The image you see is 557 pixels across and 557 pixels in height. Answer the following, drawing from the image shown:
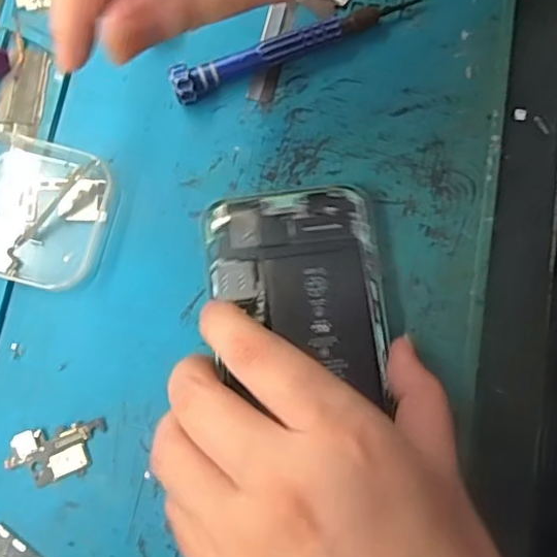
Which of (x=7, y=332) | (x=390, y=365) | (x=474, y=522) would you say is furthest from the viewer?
(x=7, y=332)

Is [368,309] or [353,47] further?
[353,47]

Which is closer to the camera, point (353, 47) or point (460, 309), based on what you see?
point (460, 309)

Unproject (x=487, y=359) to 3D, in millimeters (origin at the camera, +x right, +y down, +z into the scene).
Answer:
(90, 35, 252)

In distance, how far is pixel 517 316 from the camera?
0.258 m

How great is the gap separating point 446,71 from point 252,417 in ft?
0.618

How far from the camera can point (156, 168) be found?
27.2cm

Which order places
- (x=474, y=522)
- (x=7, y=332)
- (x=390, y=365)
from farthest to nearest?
(x=7, y=332), (x=390, y=365), (x=474, y=522)

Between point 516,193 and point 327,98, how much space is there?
0.098m

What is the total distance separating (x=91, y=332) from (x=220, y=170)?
0.306 feet

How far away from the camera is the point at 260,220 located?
261mm

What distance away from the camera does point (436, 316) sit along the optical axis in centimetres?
25.3

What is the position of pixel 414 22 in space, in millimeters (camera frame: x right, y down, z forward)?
(65, -124, 279)

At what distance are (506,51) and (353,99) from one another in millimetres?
77

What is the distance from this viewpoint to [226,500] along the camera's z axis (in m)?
0.177

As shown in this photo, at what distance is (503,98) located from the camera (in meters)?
0.269

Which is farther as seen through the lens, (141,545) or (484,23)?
(484,23)

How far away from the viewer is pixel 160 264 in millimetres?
265

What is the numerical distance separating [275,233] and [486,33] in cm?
14.1

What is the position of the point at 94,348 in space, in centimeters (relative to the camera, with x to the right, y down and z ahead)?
(-8.0, 3.0, 25.7)

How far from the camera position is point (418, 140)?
0.269 m

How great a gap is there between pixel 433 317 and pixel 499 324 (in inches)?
1.20

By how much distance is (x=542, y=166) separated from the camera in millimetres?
267
